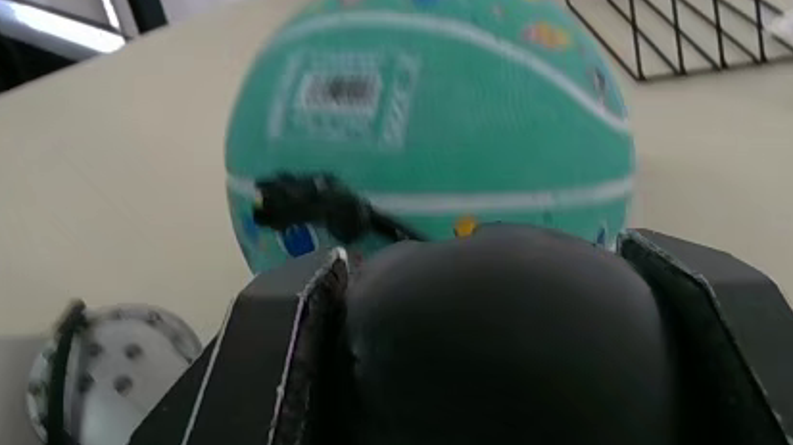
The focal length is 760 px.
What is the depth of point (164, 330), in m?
0.259
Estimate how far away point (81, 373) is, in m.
0.241
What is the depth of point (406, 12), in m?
0.266
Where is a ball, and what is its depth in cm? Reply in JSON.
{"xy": [436, 85], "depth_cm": 25.0}
